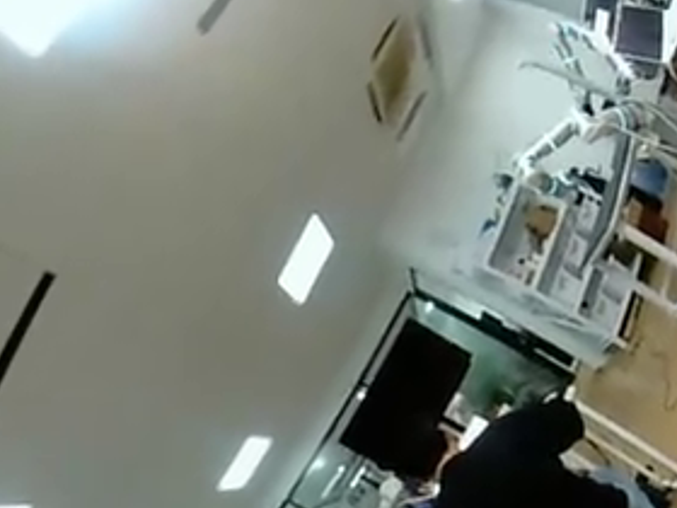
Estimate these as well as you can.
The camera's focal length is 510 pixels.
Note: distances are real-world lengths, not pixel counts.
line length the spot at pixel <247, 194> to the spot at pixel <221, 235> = 0.29 metres
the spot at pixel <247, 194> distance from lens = 2.89 metres
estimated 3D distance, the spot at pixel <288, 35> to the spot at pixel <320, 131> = 0.80 metres
